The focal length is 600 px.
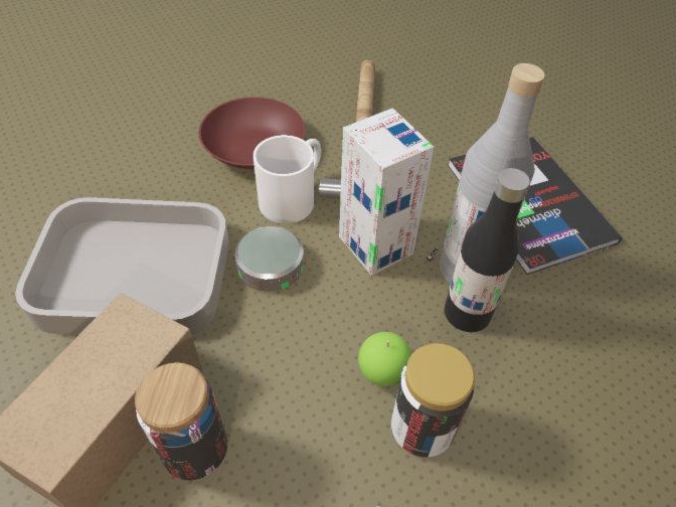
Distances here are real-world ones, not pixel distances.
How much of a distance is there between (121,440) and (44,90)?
26.15 inches

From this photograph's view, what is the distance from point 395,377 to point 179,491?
0.247m

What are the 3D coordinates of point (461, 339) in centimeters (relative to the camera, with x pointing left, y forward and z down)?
(-15.0, 72.3, 10.4)

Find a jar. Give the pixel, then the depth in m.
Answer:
[432,399], 0.535 m

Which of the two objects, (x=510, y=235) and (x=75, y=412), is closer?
(x=75, y=412)

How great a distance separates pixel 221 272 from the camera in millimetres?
764

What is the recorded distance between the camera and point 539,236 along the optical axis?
810 millimetres

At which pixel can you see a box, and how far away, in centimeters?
[382,188], 65.7 centimeters

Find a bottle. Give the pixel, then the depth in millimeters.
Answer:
(487,256), 619 millimeters

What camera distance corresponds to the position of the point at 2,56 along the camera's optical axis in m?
1.055

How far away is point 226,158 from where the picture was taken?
89.9 cm

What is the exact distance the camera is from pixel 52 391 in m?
0.574

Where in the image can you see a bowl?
(246, 128)

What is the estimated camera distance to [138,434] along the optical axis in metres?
0.614

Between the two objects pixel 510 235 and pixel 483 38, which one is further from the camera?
pixel 483 38

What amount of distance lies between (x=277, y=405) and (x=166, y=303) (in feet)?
0.637

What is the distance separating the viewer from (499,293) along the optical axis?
67.5 centimetres

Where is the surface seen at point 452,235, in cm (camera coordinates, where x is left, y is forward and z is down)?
(-13.9, 72.3, -2.1)

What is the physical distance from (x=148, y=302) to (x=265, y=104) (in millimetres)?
376

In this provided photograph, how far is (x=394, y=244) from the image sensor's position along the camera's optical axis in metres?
0.758

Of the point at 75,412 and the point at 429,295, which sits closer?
the point at 75,412
